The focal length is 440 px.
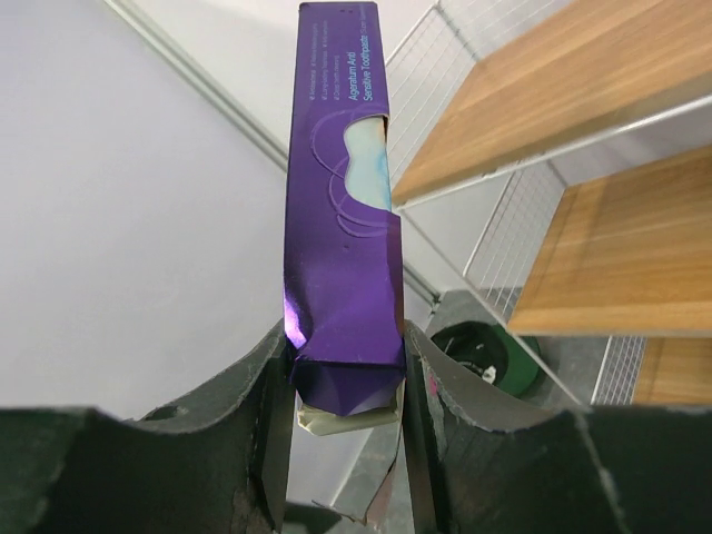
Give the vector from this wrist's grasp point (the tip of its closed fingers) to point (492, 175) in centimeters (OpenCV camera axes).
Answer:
(8.6, -7.7, 11.6)

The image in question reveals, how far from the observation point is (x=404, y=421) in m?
0.120

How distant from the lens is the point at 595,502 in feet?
0.110

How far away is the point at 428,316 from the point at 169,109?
68.9 cm

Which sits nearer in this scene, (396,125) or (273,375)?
(273,375)

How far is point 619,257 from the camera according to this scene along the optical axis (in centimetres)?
35.6

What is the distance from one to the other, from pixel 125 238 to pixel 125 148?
0.153 m

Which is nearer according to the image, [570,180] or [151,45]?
[570,180]

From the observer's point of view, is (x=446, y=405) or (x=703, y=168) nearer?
(x=446, y=405)

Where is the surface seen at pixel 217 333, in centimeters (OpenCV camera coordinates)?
(-24.7, 11.8, 78.5)

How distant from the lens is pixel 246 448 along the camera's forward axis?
0.236 feet

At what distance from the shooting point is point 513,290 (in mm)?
791

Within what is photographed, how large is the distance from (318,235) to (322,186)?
2.0 cm

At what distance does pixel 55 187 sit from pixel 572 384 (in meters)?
0.826

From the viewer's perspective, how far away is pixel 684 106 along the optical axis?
18.2 centimetres

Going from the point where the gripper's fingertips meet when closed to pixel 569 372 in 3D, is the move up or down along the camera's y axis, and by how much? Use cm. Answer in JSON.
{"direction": "down", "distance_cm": 12.7}

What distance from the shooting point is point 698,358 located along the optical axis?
0.487m

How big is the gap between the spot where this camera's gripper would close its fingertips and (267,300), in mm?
709

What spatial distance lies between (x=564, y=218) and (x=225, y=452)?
45.3cm

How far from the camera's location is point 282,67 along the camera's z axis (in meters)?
0.669

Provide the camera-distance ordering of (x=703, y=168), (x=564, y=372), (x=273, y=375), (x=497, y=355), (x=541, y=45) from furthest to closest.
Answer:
(x=497, y=355) > (x=564, y=372) > (x=703, y=168) > (x=541, y=45) > (x=273, y=375)

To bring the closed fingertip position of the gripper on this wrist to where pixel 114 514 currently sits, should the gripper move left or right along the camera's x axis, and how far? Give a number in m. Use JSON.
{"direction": "left", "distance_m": 0.020}

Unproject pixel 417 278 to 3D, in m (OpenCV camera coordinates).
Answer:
(0.145, 0.024, 0.994)

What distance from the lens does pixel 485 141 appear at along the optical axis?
0.918 feet

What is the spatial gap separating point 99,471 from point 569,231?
0.455m

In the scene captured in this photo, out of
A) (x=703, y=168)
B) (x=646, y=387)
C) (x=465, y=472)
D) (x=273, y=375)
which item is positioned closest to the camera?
(x=465, y=472)

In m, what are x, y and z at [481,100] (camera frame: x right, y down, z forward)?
(0.099, -0.131, 0.338)
